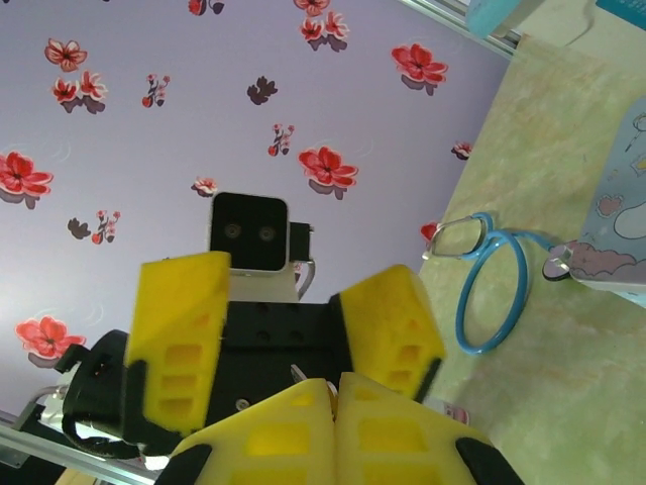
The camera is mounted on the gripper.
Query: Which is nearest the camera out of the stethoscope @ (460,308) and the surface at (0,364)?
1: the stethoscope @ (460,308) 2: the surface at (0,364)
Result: 1
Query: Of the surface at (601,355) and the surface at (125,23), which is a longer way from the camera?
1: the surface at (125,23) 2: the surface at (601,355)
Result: 1
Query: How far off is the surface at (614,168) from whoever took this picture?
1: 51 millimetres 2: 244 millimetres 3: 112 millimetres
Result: 2
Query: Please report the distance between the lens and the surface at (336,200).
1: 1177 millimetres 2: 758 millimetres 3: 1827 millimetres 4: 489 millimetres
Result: 2
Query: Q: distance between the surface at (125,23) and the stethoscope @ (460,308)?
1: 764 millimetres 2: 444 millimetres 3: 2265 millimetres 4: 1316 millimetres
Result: 1
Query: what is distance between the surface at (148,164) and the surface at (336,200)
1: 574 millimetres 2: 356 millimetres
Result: 2
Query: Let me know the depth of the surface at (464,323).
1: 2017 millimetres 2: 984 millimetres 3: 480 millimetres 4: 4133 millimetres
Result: 3
